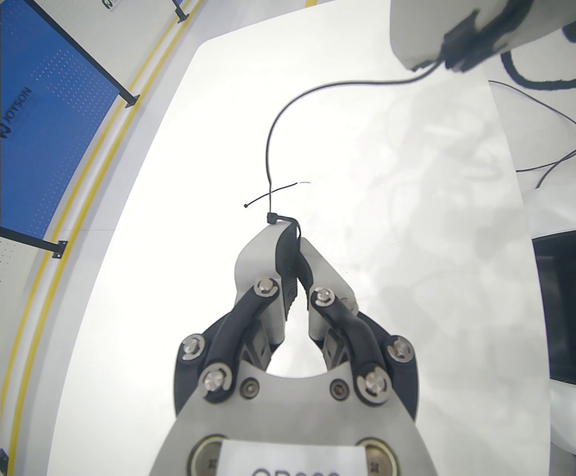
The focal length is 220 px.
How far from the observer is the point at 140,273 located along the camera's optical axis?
328 millimetres

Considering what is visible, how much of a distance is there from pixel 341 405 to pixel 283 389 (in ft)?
0.054

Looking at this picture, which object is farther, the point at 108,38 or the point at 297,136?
the point at 108,38

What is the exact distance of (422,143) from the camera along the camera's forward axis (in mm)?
259

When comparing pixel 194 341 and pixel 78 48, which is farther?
pixel 78 48

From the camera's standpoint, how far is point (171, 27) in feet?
7.237

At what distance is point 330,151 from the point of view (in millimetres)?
296

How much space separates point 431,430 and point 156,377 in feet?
1.008

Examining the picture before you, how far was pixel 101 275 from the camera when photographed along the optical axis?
0.356 meters

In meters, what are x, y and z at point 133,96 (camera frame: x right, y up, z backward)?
(-1.455, 1.293, -1.855)

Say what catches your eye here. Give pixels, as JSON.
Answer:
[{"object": "short dark strand", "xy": [279, 189]}]

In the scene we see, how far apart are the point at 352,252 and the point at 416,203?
3.50 inches

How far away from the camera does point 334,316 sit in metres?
0.082

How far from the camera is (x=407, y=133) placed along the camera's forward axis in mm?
270

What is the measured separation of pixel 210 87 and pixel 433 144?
17.78 inches

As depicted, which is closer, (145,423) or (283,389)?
(283,389)

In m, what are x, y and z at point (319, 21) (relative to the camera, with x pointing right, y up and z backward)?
(0.053, 0.444, -0.414)

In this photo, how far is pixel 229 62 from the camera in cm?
46.2
